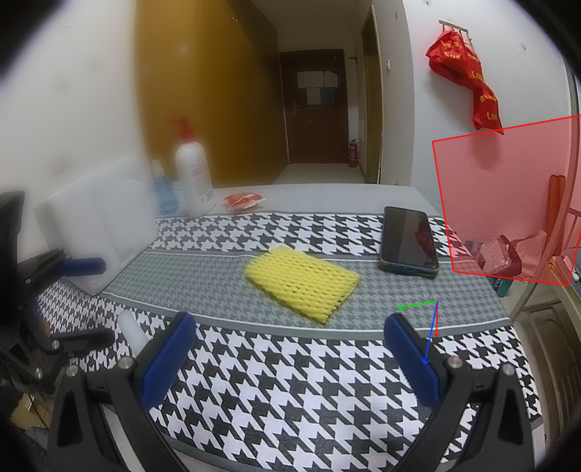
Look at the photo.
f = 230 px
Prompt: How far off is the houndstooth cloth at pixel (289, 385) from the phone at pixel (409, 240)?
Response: 0.234 m

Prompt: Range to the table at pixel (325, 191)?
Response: 0.473 m

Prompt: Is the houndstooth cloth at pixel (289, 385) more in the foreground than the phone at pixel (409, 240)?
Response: yes

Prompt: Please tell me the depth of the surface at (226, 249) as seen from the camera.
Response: 0.316 m

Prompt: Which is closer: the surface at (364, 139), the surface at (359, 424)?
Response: the surface at (359, 424)

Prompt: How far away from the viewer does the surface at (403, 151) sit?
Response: 1.245 m

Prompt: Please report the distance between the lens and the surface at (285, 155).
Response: 3.636 m

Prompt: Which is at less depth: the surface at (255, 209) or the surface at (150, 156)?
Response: the surface at (255, 209)

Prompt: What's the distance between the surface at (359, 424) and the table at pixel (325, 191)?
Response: 0.427 m

